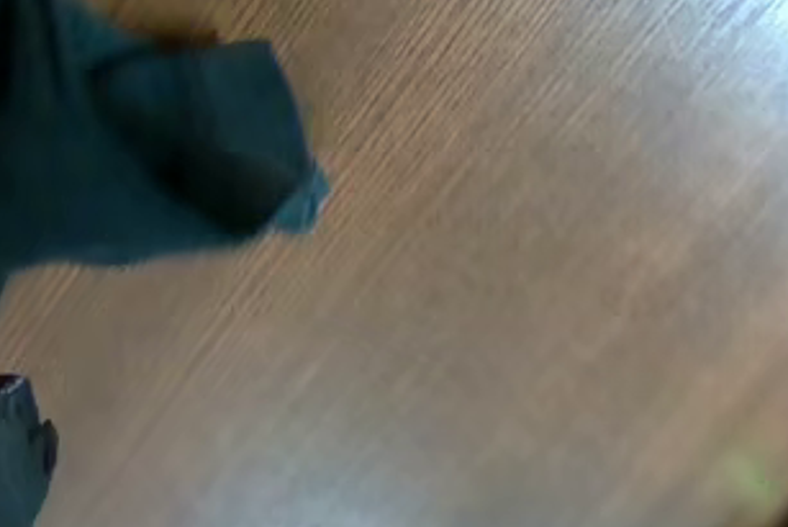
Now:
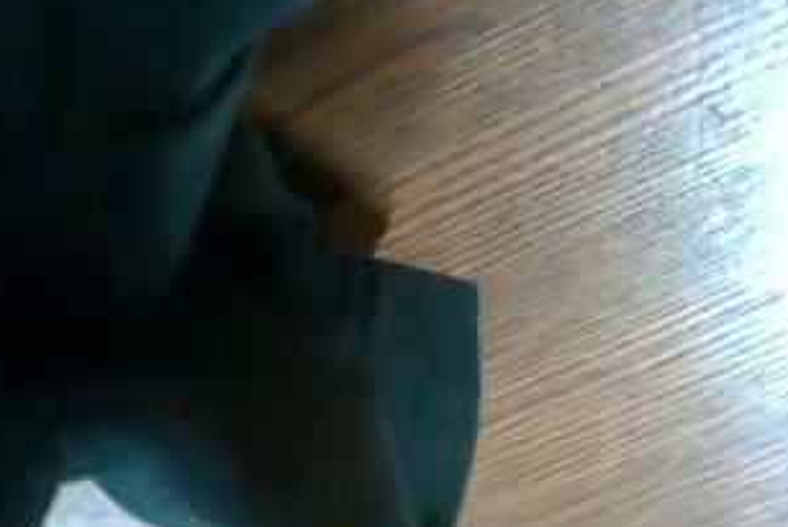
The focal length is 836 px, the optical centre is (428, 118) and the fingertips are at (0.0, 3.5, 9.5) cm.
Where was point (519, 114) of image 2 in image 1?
out of view
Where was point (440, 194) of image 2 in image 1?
[237, 9]
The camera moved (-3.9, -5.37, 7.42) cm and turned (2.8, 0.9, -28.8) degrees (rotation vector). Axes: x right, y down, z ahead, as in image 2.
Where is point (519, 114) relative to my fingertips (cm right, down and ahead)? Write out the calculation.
Match in image 1: out of view, so can't triangulate
Estimated depth: about 14.5 cm
Right of the camera = (x - centre x) * depth / focal length = (519 - 428) * 14.5 / 836 = 1.6 cm
Down from the camera = (y - centre y) * depth / focal length = (114 - 118) * 14.5 / 836 = -0.1 cm
Offset = (right, down, depth) - fingertips = (1.6, -0.1, 14.5) - (0.0, 3.5, 9.5) = (1.6, -3.6, 5.0) cm
Is that point where the fingertips would close? no
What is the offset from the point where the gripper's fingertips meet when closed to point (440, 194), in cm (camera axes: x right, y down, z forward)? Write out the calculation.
Match in image 1: (237, 9)
Lens distortion: small
Without the rotation = (237, 9) rotated by (-2.8, -0.9, 28.8) degrees = (291, -33)
Shift in y = -33 - 194 = -227 px
Pixels from centre = -33 - 118 = -151 px
Depth = (focal length * move down - pixels from centre * move ahead) / shift = (836 * (-5.37) - (-151) * 7.42) / (-227) = (-4489.32 - (-1120.42)) / (-227) = -3368.9 / (-227) = 14.8 cm
Right of the camera = (x - centre x) * depth / focal length = (440 - 428) * 14.8 / 836 = 0.2 cm
Down from the camera = (y - centre y) * depth / focal length = (194 - 118) * 14.8 / 836 = 1.3 cm
Offset = (right, down, depth) - fingertips = (0.2, 1.3, 14.8) - (0.0, 3.5, 9.5) = (0.2, -2.2, 5.3) cm
Is that point where the fingertips would close? no
